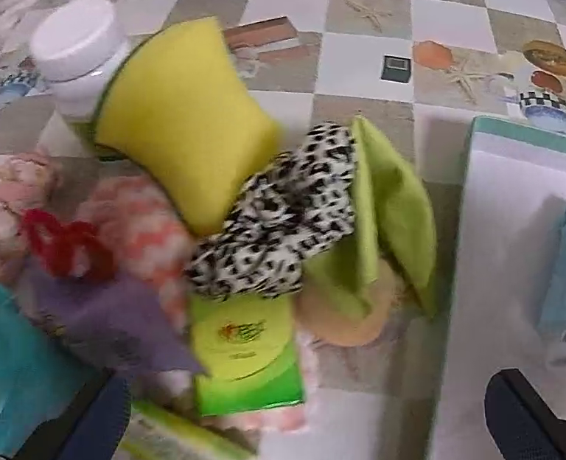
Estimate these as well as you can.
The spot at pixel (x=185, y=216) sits 22.5 centimetres from the camera.
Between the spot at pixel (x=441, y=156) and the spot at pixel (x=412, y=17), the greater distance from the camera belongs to the spot at pixel (x=412, y=17).
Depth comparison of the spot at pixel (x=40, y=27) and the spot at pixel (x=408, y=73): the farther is the spot at pixel (x=408, y=73).
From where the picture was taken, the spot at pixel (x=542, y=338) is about 20.5 centimetres away.
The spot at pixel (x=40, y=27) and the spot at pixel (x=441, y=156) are 24.5 centimetres apart.
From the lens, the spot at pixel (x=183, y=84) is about 18.5 centimetres away.
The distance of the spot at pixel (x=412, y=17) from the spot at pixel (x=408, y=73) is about 6.7 centimetres.
